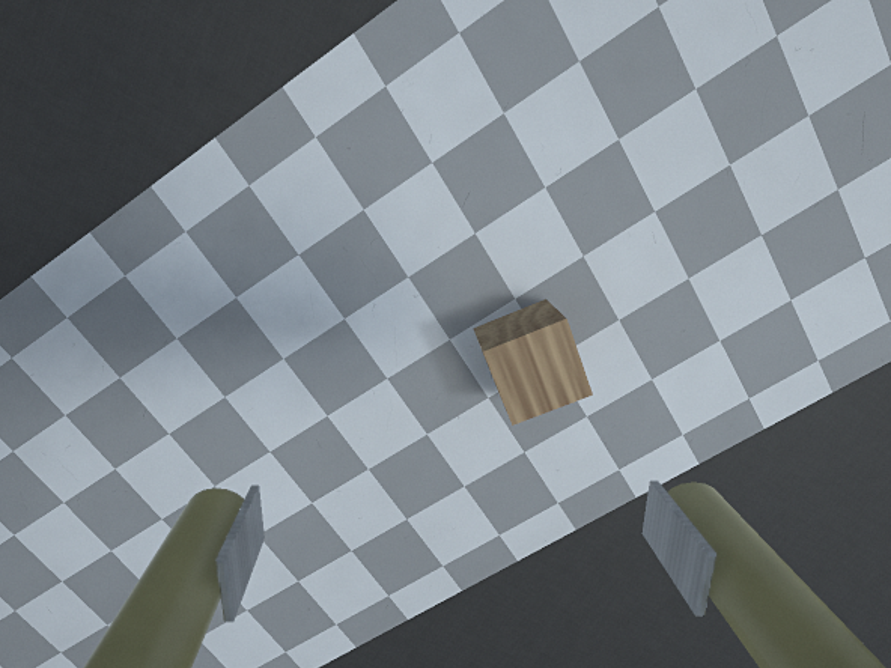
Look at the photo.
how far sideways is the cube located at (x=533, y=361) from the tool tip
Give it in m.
right: 0.036
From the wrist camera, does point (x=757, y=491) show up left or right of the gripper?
right
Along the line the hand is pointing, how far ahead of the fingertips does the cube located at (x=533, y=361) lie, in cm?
9.2
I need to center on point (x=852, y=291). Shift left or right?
right
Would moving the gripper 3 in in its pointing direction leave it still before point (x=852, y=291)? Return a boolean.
True
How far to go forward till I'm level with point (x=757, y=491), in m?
0.124
